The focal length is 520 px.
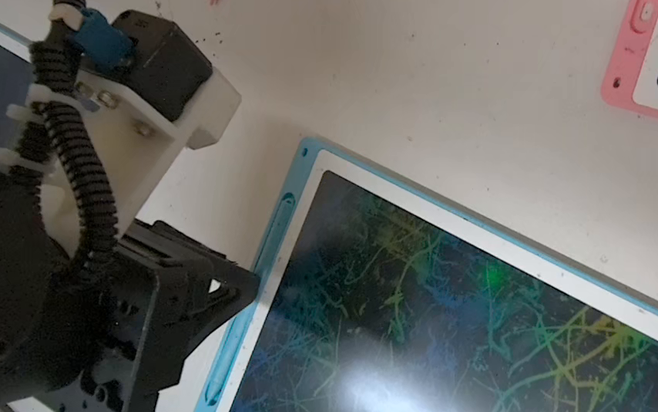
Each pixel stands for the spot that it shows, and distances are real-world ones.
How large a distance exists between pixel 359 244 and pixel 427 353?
6.6 centimetres

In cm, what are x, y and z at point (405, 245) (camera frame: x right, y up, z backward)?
(4.1, -1.9, -27.0)

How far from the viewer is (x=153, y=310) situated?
23.5 centimetres

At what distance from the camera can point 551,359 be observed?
21.7cm

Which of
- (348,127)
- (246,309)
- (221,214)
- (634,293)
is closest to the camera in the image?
(634,293)

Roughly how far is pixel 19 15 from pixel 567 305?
1.627 feet

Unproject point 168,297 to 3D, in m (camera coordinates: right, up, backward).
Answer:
(-0.059, -0.034, -0.238)

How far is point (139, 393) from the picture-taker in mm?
240

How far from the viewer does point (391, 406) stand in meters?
0.263

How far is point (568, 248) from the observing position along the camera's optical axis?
220 millimetres

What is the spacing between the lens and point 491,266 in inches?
9.45

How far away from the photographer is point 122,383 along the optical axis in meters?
0.239

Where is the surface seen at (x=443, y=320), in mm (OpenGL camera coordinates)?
(57, -53, -252)

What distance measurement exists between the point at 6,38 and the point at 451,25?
0.402 m

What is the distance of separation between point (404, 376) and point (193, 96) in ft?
0.513

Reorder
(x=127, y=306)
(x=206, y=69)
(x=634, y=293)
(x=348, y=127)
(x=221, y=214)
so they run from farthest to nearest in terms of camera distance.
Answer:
(x=221, y=214) → (x=348, y=127) → (x=206, y=69) → (x=127, y=306) → (x=634, y=293)

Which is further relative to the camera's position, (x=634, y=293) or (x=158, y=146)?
(x=158, y=146)

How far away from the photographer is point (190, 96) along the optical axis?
0.859 ft

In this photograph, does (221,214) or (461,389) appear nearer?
(461,389)

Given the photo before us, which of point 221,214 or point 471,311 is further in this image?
point 221,214

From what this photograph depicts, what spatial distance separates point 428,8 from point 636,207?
15.2cm

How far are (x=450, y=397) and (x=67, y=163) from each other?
177mm

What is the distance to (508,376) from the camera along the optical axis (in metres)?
0.228
